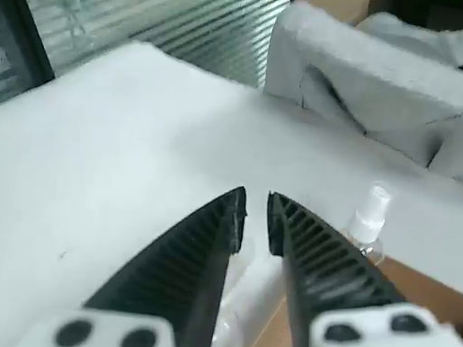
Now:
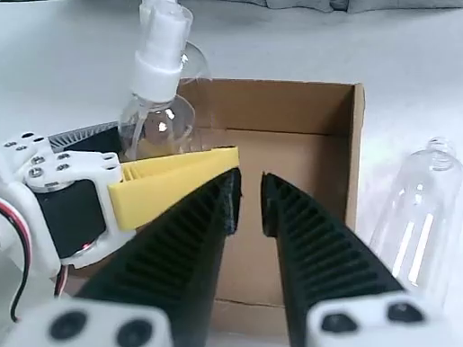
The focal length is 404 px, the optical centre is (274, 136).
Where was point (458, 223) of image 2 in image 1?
out of view
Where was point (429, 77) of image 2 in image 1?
out of view
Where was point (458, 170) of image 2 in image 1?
out of view
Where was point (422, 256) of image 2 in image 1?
out of view
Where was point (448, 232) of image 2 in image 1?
out of view
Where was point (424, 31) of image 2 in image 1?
out of view
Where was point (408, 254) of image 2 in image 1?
out of view
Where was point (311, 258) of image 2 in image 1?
on the gripper
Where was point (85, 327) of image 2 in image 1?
on the gripper
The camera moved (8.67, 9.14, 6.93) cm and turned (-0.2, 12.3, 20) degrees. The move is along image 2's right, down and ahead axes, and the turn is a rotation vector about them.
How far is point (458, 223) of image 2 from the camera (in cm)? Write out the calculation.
In image 1: out of view, so can't triangulate
Estimated depth ≈ 26.4 cm
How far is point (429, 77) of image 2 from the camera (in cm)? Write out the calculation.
In image 1: out of view, so can't triangulate
Estimated depth ≈ 39.2 cm
